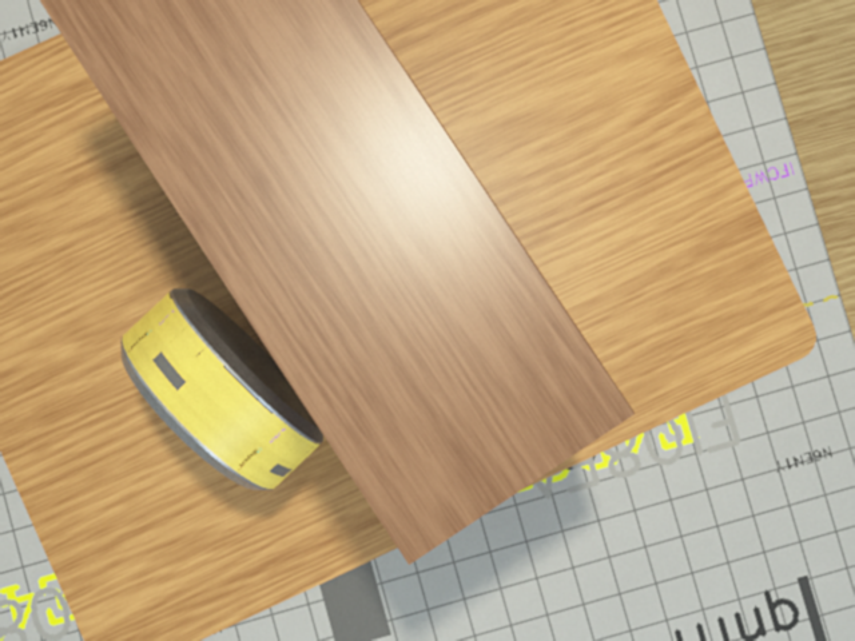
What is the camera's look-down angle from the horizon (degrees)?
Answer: 87 degrees
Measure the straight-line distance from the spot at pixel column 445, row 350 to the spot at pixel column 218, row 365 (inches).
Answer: 4.1 inches
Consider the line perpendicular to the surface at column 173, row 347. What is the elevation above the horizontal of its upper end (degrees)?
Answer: 63 degrees
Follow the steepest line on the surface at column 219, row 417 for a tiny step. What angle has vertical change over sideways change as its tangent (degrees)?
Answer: 15 degrees
